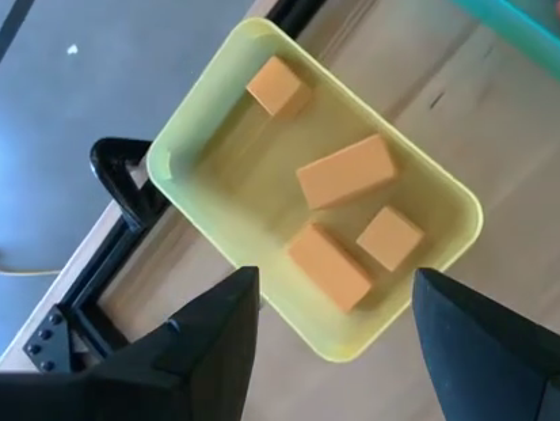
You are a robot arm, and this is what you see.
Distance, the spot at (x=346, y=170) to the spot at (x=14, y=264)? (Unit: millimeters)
~1700 millimeters.
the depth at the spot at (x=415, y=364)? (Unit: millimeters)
~298 millimeters.
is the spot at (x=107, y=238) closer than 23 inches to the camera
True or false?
True.
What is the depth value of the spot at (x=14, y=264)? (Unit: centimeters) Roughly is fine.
~163 centimeters.
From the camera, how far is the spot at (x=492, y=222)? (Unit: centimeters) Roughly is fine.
~28 centimeters.
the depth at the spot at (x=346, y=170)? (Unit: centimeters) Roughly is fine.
~28 centimeters.
